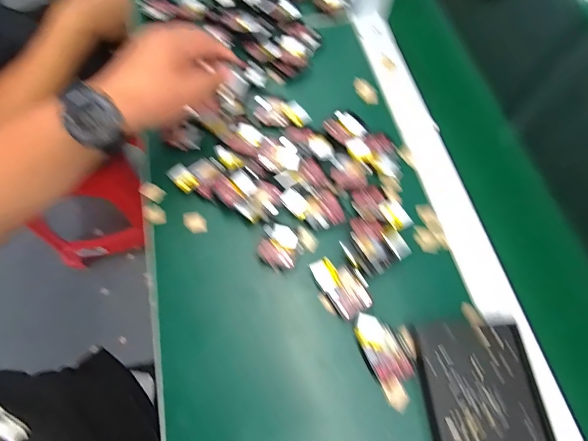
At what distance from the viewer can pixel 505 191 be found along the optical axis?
0.82m

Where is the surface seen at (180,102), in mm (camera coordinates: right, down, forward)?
(-108, -113, 345)

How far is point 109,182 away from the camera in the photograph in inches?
32.77

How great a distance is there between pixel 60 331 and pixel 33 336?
0.07 metres

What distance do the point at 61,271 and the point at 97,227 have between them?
6.35 inches

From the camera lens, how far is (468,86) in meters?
0.78

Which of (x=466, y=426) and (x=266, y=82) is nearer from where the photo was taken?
(x=466, y=426)

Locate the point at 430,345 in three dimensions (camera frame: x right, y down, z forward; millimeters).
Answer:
(120, 110, 315)

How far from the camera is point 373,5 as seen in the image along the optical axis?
19.38 inches

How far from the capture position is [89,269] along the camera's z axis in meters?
1.08

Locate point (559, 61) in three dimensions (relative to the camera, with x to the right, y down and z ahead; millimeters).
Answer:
(526, -314, 711)

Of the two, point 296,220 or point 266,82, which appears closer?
point 296,220

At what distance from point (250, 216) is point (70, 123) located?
0.565 ft

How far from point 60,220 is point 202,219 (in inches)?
36.28

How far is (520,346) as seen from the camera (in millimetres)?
313

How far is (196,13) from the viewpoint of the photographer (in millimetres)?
504

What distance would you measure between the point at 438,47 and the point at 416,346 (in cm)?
66.5

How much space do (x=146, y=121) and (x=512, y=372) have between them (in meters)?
0.40

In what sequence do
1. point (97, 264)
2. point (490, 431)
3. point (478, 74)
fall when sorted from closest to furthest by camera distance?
point (490, 431) < point (478, 74) < point (97, 264)

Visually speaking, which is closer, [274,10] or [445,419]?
[445,419]

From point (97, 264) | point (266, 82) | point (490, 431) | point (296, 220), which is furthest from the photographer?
point (97, 264)

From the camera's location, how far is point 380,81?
1.494 ft

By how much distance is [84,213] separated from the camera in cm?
109.5
